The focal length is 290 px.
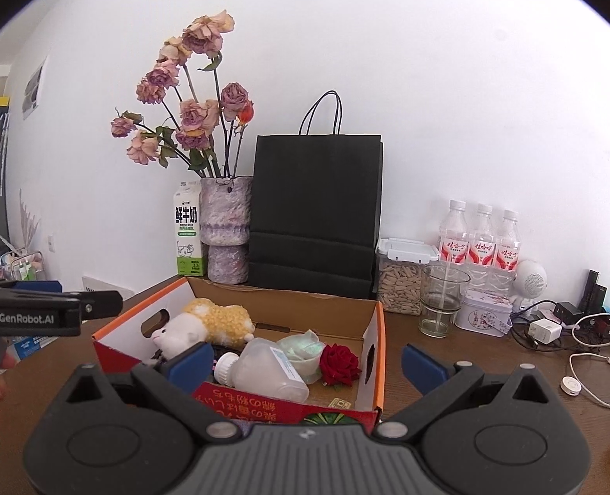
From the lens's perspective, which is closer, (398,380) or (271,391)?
(271,391)

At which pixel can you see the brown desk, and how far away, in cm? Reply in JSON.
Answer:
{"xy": [488, 350], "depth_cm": 38.8}

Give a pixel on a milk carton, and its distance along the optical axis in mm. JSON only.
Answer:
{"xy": [188, 233], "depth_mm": 655}

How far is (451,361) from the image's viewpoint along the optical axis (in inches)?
14.51

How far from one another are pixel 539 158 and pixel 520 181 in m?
0.07

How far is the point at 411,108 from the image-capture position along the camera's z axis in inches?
20.79

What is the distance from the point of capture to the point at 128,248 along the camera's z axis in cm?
88.0

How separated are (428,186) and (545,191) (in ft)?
0.93

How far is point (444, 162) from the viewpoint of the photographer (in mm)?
532

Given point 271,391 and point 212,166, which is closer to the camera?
point 271,391

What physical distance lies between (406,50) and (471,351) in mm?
610

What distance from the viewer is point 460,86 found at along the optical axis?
0.48m

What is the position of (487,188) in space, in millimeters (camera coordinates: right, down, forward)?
(378, -132, 510)

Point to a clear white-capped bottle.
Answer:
[265,371]

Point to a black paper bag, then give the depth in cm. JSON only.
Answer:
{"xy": [316, 213], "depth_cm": 53.3}

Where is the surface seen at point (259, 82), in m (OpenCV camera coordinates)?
(-0.108, -0.402, 0.615)

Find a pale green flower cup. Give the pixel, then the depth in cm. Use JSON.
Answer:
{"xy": [304, 352], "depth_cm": 30.9}

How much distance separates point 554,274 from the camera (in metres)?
0.48

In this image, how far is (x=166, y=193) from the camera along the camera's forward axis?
771 millimetres

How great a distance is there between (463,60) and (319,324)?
619 mm

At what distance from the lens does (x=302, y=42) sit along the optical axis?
1.843ft

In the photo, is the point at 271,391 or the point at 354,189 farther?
the point at 354,189
